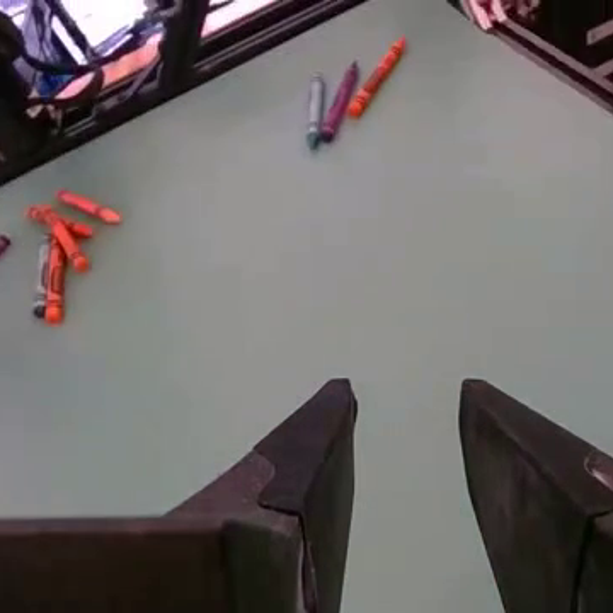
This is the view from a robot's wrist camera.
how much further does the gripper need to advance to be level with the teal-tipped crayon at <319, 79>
33.0 cm
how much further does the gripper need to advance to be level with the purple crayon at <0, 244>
28.7 cm
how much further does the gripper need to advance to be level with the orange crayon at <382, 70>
31.5 cm
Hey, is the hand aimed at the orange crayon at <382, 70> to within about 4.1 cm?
No
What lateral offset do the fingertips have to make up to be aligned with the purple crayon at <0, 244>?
Left 26.5 cm
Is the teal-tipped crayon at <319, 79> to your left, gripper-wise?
Yes
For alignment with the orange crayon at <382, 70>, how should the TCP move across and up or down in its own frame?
Right 0.7 cm, up 8.2 cm
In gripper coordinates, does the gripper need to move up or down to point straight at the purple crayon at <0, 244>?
Down
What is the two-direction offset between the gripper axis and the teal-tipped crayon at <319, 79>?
Left 3.7 cm, up 7.8 cm
